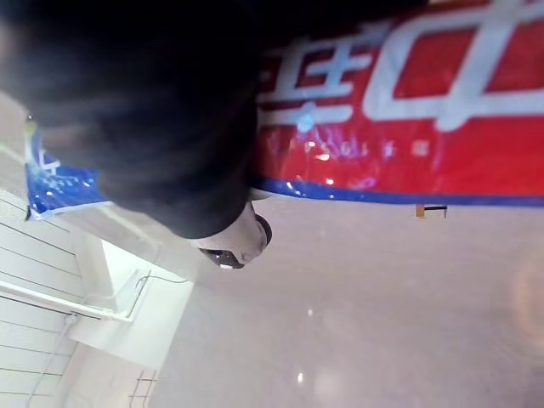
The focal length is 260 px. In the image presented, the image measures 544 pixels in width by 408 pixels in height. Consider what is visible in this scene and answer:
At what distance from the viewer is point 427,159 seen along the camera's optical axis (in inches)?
2.46

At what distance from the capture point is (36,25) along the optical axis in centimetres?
3.9

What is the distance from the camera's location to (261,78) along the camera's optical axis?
0.069 meters

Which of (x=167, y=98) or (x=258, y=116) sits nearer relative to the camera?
(x=167, y=98)

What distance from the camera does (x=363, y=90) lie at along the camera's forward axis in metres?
0.060

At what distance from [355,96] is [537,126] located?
0.115 ft

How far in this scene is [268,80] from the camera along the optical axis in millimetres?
68

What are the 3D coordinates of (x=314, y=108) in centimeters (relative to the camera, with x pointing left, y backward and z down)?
(-1.3, -6.5, -2.7)

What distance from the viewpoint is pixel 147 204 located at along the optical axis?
2.76 inches

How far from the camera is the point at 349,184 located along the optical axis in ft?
0.218

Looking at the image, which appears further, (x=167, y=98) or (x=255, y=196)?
(x=255, y=196)

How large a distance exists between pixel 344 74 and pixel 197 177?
0.043 m

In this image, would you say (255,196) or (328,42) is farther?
(255,196)

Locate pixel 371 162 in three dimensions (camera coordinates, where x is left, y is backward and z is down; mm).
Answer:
(-28, -66, -13)

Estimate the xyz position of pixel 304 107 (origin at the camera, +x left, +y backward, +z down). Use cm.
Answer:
(-1.0, -6.6, -2.7)

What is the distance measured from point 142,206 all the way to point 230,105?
1.44 inches

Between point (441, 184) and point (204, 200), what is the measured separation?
61 mm

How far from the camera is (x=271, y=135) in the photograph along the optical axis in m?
0.072

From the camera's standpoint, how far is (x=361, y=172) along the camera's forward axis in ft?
0.216

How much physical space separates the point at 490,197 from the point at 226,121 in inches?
2.55
